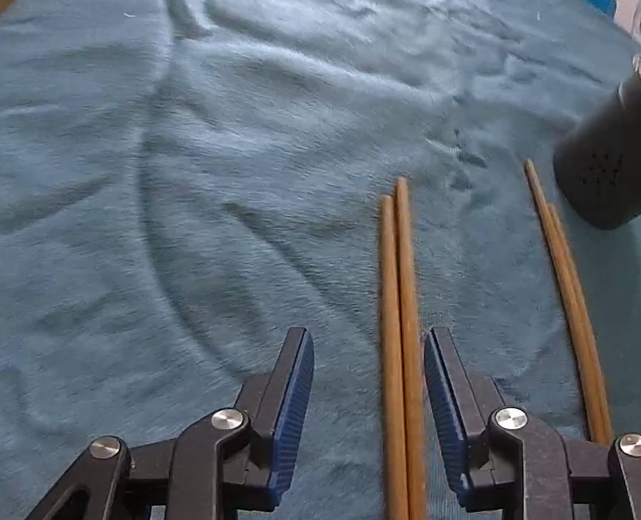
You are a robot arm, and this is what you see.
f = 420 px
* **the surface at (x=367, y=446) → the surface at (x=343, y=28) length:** 23.6 centimetres
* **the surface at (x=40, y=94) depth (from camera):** 16.8 centimetres
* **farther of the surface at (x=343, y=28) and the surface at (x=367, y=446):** the surface at (x=343, y=28)
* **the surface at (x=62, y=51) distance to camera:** 18.0 centimetres
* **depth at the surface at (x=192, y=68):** 19.6 centimetres
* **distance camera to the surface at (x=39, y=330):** 13.5 centimetres
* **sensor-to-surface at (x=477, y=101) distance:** 24.0 centimetres
